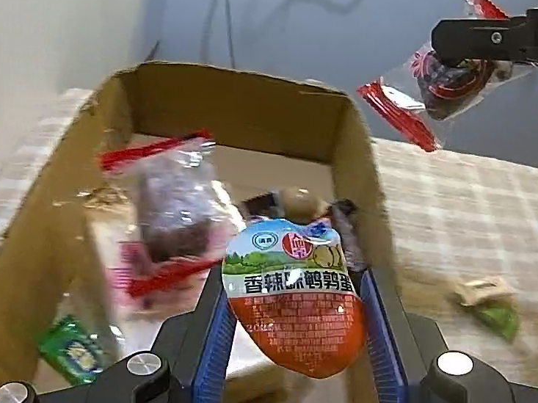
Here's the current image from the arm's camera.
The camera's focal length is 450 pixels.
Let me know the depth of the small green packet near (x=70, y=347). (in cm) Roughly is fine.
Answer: About 18 cm.
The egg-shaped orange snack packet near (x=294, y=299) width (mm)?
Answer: About 32 mm.
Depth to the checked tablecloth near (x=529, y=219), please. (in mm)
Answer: About 353 mm.
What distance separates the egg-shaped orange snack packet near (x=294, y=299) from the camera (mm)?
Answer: About 108 mm.
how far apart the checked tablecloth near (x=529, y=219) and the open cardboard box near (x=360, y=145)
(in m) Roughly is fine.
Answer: About 0.18 m.
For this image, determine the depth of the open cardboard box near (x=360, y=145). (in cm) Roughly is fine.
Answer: About 28 cm.
